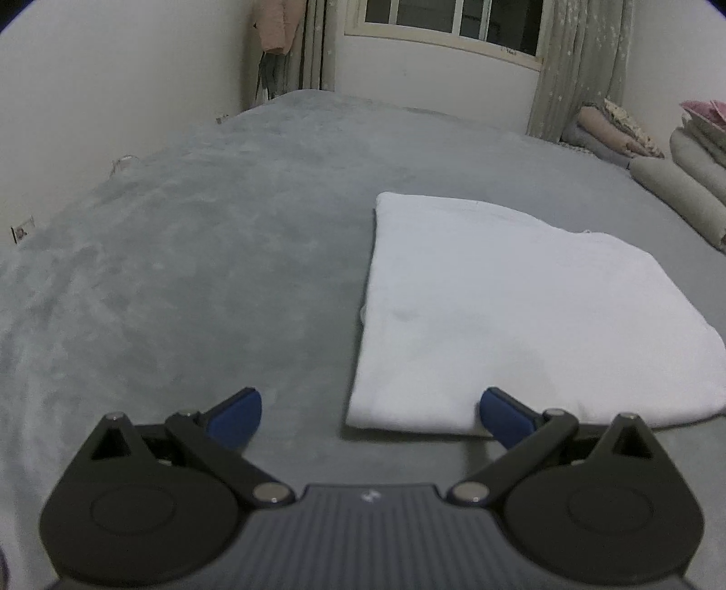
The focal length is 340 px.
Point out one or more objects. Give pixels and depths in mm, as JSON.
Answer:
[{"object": "grey bed", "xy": [182, 272], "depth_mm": 208}, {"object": "folded white garment", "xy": [522, 313], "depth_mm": 208}]

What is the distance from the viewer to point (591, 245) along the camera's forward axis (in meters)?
0.309

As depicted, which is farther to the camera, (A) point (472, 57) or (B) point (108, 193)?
(A) point (472, 57)

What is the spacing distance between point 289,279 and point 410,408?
0.398 feet

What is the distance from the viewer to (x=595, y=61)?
1505 millimetres

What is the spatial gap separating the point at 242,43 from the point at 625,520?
2.530 meters

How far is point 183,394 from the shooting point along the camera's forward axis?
0.141 meters

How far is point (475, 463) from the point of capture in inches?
5.42

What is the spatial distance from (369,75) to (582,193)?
1983 millimetres

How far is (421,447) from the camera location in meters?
0.143

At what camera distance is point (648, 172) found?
877 mm

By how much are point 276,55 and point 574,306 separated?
2.291 m

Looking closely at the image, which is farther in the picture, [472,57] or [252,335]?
[472,57]

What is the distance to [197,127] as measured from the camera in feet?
4.787

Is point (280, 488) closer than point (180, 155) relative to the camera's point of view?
Yes

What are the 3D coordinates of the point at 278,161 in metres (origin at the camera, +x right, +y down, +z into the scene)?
(-0.127, -0.203, 0.413)

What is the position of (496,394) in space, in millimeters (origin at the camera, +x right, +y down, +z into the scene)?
(50, 33, 129)

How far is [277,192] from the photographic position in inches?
12.90
